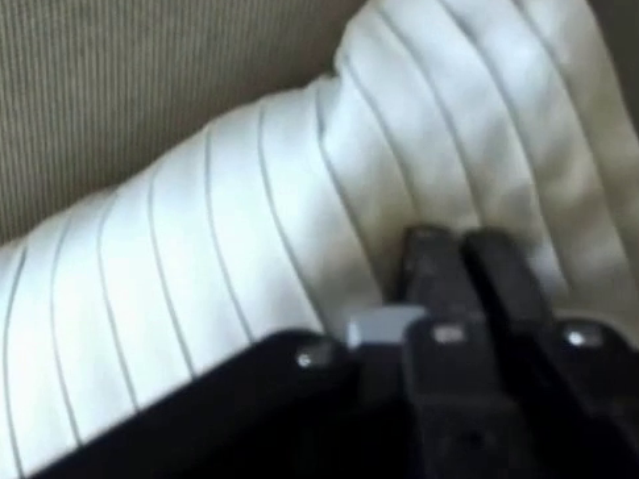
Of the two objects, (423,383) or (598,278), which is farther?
(598,278)

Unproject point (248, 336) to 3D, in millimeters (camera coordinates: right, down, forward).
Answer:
(-13, 17, 170)

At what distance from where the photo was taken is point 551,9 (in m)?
0.172

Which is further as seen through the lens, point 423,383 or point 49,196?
point 49,196

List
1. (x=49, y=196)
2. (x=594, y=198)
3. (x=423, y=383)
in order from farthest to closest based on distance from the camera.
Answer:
(x=49, y=196) → (x=594, y=198) → (x=423, y=383)

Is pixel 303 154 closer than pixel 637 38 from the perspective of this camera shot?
Yes

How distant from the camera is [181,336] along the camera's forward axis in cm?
17.3

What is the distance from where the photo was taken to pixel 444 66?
17.3 cm

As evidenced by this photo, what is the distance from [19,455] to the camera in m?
0.175

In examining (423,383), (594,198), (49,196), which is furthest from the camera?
(49,196)

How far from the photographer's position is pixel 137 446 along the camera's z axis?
0.102m

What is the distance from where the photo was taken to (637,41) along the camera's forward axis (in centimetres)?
27.1

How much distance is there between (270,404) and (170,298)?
0.068m

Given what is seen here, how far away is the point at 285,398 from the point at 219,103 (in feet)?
0.377

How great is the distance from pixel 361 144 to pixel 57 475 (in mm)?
91

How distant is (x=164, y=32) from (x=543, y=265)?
0.298 ft

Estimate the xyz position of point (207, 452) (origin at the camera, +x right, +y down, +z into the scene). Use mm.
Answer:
(-12, 22, 102)

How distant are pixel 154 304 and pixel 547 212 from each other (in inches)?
2.83

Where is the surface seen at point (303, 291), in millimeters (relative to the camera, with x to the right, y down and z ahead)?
(-3, 9, 169)

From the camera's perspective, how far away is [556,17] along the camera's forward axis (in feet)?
0.563

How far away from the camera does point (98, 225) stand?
192mm

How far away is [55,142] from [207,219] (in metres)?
0.051

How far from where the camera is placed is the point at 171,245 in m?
0.179
